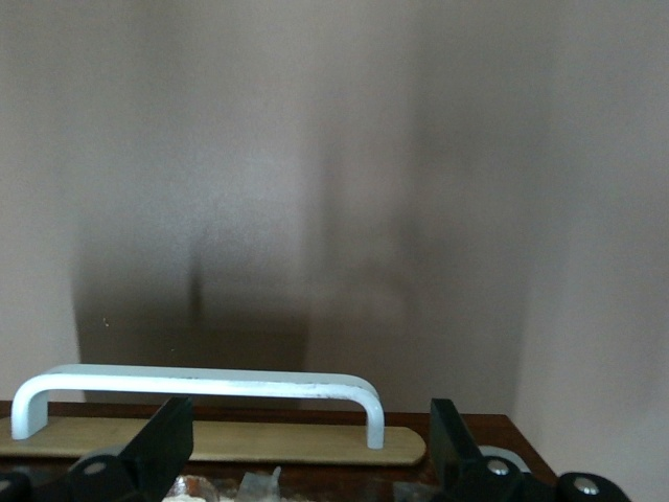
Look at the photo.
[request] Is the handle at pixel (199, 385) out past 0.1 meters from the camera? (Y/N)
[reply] Y.
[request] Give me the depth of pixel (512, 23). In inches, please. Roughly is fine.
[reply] The depth is 11 inches.
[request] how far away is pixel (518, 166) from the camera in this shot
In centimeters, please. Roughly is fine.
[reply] Maybe 30 centimeters.
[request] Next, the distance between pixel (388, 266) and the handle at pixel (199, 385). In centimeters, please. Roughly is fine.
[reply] I'd say 17 centimeters.
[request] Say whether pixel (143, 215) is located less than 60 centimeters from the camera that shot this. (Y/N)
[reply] Y.
